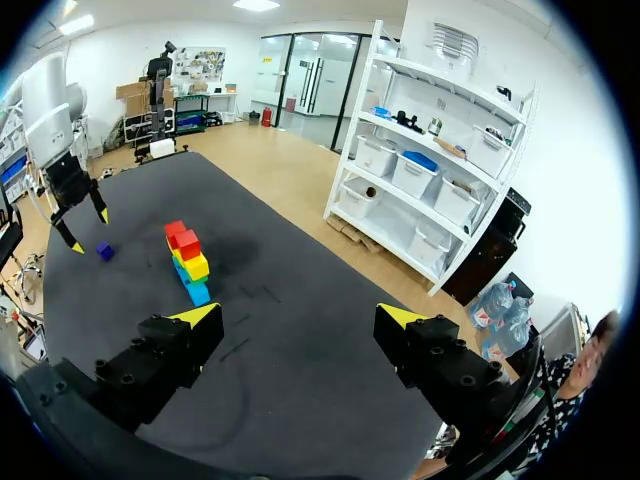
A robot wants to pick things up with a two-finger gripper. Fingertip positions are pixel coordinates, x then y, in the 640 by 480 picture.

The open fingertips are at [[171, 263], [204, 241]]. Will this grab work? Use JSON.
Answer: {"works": true}

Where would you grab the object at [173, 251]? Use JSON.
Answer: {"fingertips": [[170, 254], [201, 242]]}

